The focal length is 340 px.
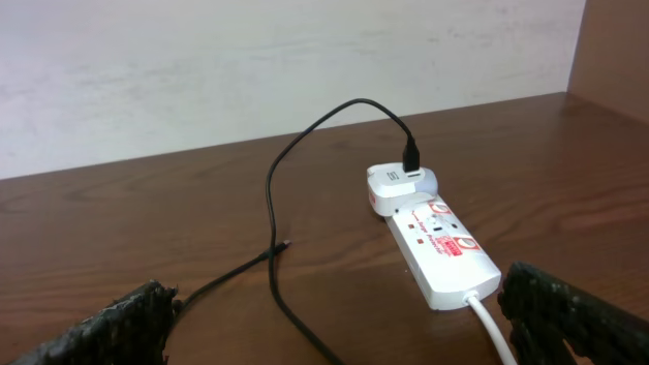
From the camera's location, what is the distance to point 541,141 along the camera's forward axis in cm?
48.8

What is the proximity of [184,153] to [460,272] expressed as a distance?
0.49 metres

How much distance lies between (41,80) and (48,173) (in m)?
0.16

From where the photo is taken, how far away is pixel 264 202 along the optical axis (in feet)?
1.42

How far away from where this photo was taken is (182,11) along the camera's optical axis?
0.49m

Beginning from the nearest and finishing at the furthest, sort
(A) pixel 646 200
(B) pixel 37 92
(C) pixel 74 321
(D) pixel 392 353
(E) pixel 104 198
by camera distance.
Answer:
(D) pixel 392 353 < (C) pixel 74 321 < (A) pixel 646 200 < (E) pixel 104 198 < (B) pixel 37 92

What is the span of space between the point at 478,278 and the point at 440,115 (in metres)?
0.41

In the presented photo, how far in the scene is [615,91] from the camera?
533 millimetres

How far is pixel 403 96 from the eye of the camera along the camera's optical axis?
59.7cm

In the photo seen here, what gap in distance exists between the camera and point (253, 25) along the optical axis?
0.51 m

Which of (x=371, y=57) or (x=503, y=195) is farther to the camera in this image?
(x=371, y=57)

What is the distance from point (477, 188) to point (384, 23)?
30.2 cm

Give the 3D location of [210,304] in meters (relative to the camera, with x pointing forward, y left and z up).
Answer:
(0.302, 0.103, -0.110)

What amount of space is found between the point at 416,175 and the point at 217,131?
383 millimetres

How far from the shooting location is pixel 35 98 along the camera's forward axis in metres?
0.52

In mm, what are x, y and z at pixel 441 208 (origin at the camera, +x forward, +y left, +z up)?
(337, -118, -26)

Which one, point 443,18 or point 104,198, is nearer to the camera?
point 104,198

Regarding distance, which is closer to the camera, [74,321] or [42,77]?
[74,321]

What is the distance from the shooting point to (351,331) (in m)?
0.26

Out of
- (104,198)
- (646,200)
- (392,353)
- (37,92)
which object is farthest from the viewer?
(37,92)

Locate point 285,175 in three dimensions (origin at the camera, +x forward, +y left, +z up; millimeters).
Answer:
(483, 56, 11)

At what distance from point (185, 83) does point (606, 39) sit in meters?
0.68

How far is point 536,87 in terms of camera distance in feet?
2.03
